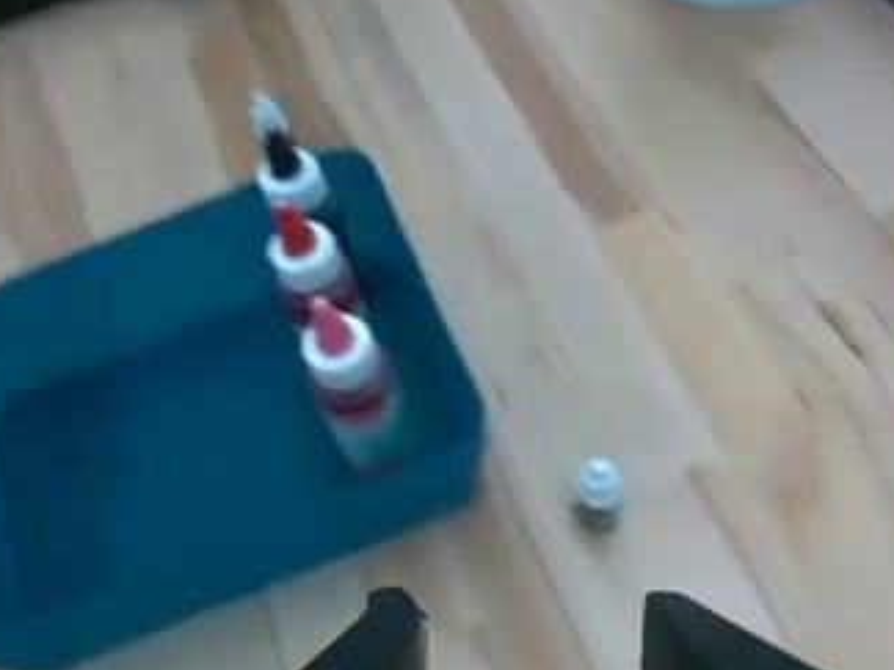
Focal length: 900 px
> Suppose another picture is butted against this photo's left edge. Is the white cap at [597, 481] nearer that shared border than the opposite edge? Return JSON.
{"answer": "no"}
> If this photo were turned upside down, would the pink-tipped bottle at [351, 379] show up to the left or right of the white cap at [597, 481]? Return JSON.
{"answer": "right"}
